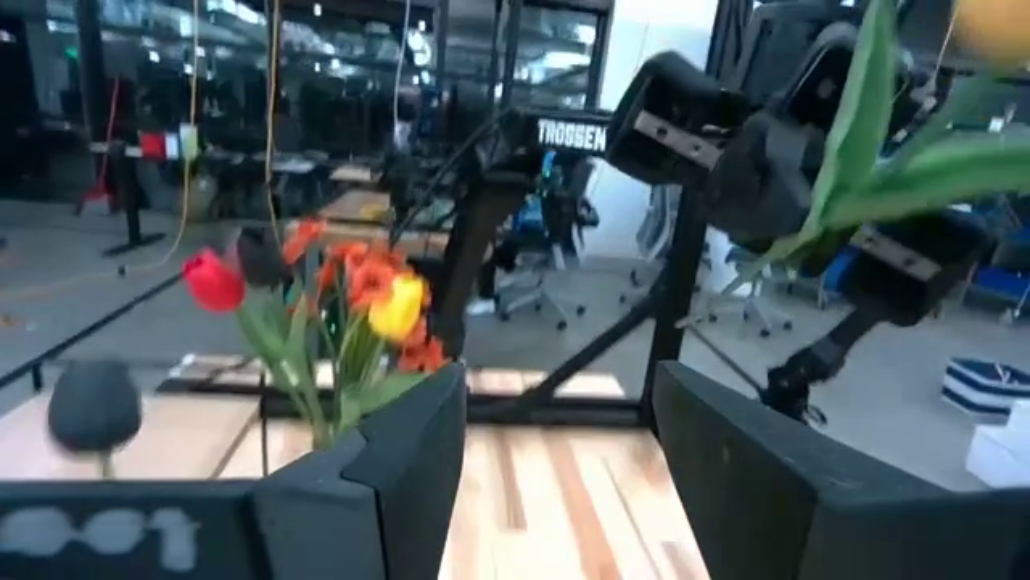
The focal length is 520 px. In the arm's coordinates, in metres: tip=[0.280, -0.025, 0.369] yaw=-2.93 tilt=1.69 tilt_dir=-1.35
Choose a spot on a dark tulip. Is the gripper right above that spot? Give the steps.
Dark tulip: at (94, 413)
Spot straight below the gripper: below the image
Gap right in the image ≈ -0.192 m
Gap up in the image ≈ 0.110 m
Image right, in the arm's axes = (cos(yaw), sin(yaw)) = (cos(-2.93), sin(-2.93)) = (-0.978, -0.210)
Image up, in the arm's axes = (-sin(yaw), cos(yaw)) = (0.210, -0.978)
Move = gap right × image right + gap up × image up = -0.192 × (-0.978, -0.210) + 0.110 × (0.210, -0.978) = (0.211, -0.067) m
Goal = tip + move = (0.280, -0.025) + (0.211, -0.067) = (0.491, -0.092) m
Distance to move = √(0.211² + (-0.067)²) = 0.221 m
Lined up (within 0.02 m)? 0.221 ≥ 0.02, so no
